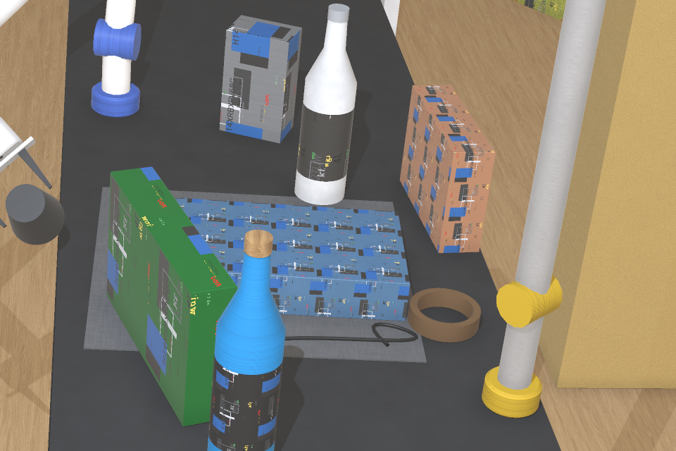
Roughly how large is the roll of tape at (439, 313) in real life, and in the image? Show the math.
Real size ~ 9.3 cm
Opposite edges: (409, 309), (479, 320)
Size in pixels = sqrt((479 - 409)**2 + (320 - 309)**2) = 71 px
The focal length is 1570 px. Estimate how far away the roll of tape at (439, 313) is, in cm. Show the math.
Depth = focal length * real size / size in pixels = 1570 * 9.3 / 71 = 205.6 cm
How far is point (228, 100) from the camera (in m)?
2.508
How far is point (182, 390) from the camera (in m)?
1.832
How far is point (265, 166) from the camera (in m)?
2.445
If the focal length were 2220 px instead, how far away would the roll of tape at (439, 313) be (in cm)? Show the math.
Depth = focal length * real size / size in pixels = 2220 * 9.3 / 71 = 290.8 cm
